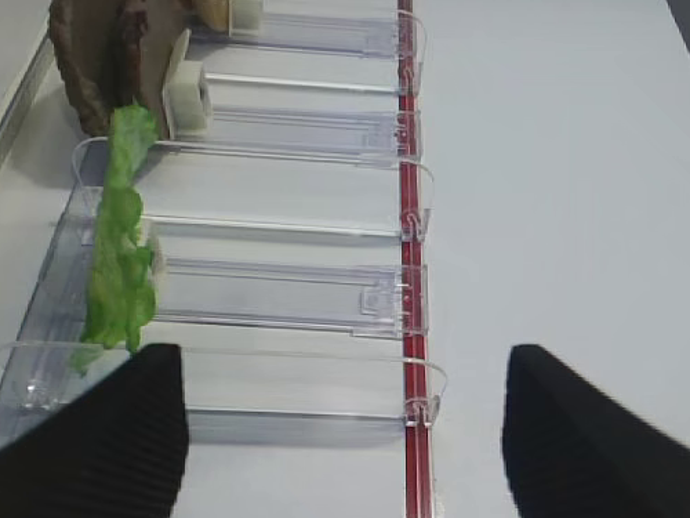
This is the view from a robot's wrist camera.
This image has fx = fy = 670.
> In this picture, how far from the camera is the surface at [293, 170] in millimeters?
~384 millimeters
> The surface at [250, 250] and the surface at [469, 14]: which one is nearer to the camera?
The surface at [250, 250]
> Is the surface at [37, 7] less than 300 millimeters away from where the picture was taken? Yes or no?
No
